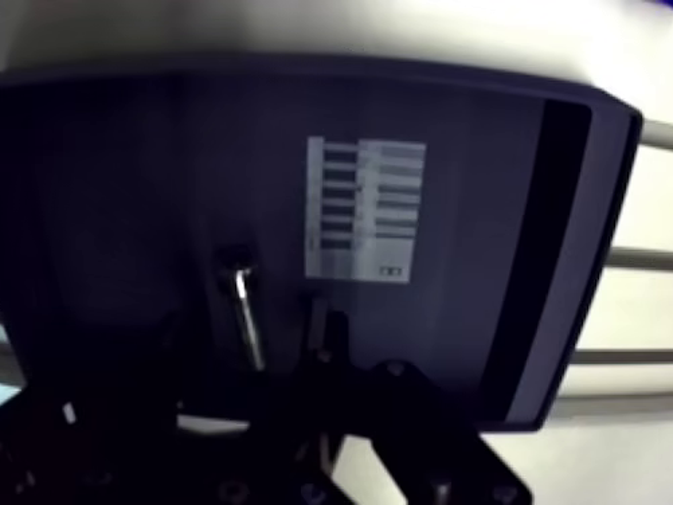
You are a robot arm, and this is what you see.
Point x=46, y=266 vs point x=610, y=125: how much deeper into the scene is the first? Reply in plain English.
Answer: It's 57 mm farther away.
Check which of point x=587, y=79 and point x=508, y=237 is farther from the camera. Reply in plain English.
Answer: Point x=508, y=237 is the farther one.
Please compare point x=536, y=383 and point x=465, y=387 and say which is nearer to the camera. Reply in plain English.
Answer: It looks like point x=536, y=383 is nearer.
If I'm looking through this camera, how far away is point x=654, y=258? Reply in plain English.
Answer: I'd say 179 mm.
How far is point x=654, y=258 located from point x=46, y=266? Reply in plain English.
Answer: Straight line: 242 mm.
